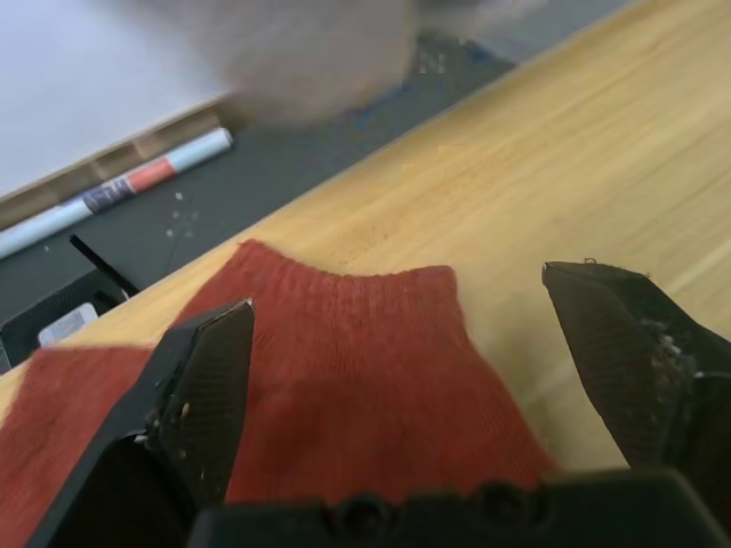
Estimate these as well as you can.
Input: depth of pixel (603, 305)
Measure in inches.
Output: I'd estimate 3.2 in.
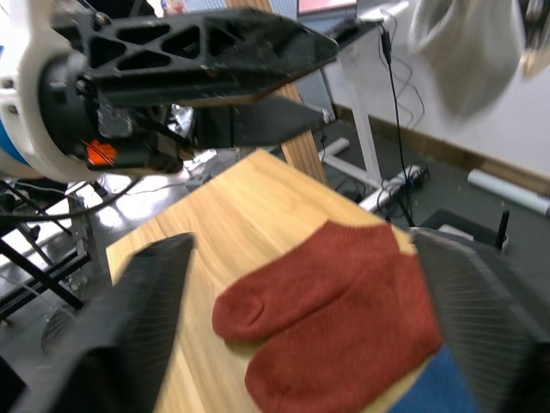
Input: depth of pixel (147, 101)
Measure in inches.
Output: I'd estimate 4.3 in.
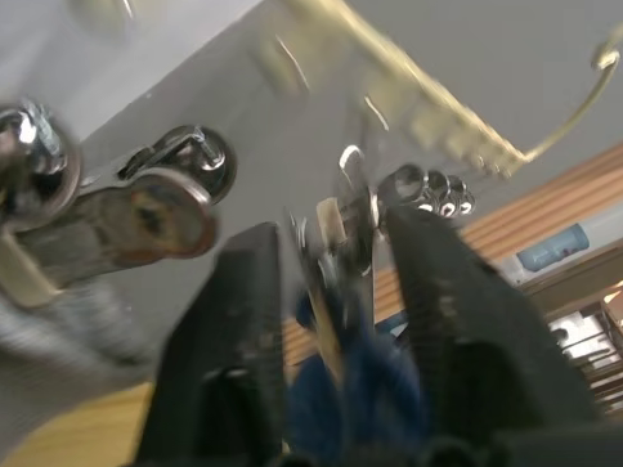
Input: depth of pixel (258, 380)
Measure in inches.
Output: I'd estimate 2.7 in.
